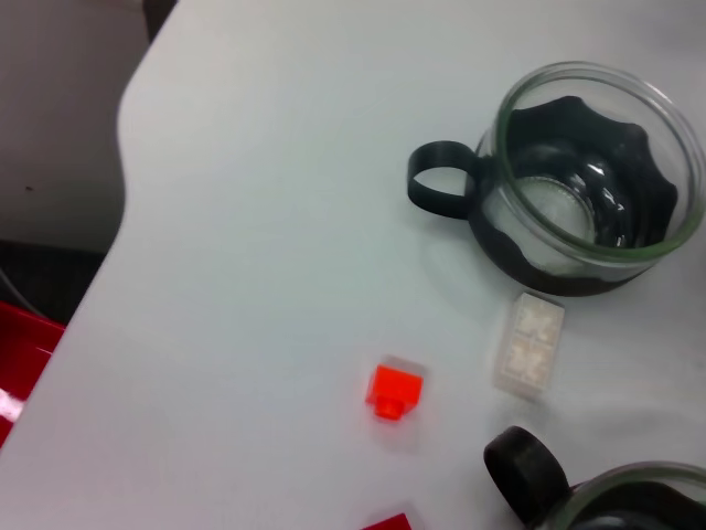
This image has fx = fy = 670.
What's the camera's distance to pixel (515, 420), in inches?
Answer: 9.1 in
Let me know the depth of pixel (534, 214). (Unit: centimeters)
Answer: 20.7 cm
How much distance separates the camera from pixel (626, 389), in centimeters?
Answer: 24.1 cm
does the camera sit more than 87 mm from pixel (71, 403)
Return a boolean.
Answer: true
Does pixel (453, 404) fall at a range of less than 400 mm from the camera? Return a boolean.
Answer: true
